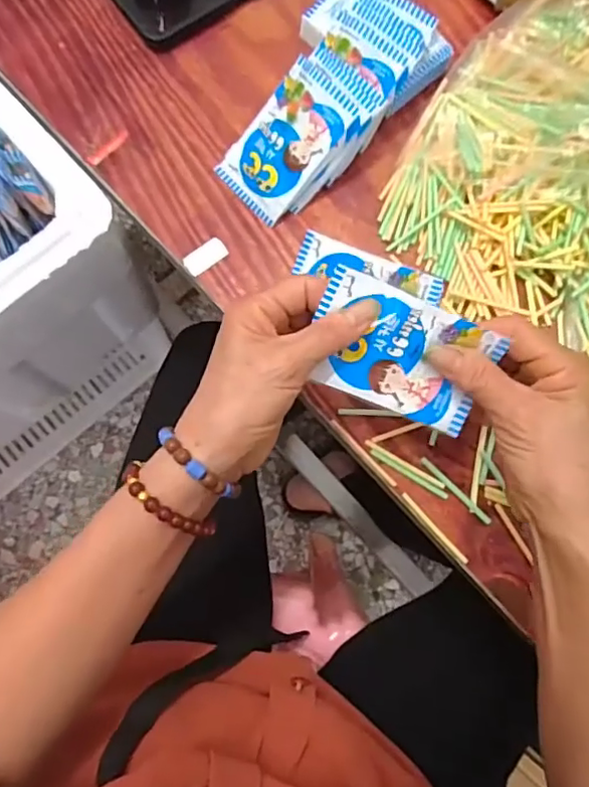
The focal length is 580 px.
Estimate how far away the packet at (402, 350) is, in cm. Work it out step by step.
Edge pixels: (328, 283), (500, 360)
Real size ≈ 10.6 cm
Apparent size = sqrt((500 - 328)^2 + (360 - 283)^2) = 188 px
Depth = focal length * real size / apparent size = 580 * 10.6 / 188 = 32.7 cm
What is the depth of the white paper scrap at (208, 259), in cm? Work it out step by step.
Edge pixels: (186, 270), (224, 244)
Real size ≈ 3.5 cm
Apparent size = sqrt((224 - 186)^2 + (270 - 244)^2) = 46 px
Depth = focal length * real size / apparent size = 580 * 3.5 / 46 = 44.1 cm
